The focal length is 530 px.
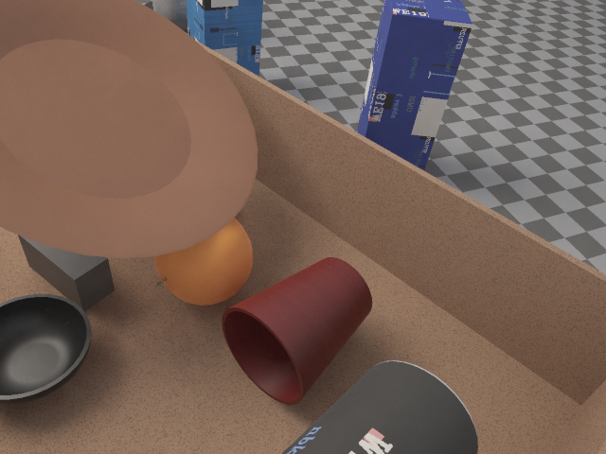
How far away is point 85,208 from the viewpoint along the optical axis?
368mm

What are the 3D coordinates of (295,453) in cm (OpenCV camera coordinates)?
(-0.3, 10.5, 24.5)

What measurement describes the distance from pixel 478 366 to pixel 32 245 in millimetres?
377

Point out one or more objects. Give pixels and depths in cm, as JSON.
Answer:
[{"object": "plate", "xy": [116, 130], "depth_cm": 41.9}, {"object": "bowl", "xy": [40, 345], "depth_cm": 40.3}, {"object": "cup", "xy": [300, 324], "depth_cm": 35.5}, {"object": "box", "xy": [413, 75], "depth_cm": 51.3}]

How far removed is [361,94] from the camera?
0.753 metres

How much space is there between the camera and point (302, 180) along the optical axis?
529mm

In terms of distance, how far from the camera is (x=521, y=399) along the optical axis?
41.9 cm

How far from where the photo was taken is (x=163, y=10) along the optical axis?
30.49 inches

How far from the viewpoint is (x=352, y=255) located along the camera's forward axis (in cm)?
51.4

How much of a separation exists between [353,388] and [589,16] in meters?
1.109

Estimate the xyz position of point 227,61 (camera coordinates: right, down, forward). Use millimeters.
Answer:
(-75, -166, 528)

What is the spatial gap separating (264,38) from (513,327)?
2.022 feet

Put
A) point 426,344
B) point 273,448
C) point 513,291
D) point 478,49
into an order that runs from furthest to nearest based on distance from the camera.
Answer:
point 478,49, point 426,344, point 513,291, point 273,448

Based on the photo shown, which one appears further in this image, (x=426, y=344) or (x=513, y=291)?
(x=426, y=344)

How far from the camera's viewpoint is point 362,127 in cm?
59.8

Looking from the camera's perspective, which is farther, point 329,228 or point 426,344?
point 329,228

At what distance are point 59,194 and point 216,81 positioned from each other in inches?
7.55

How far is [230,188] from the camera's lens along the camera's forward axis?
1.438ft
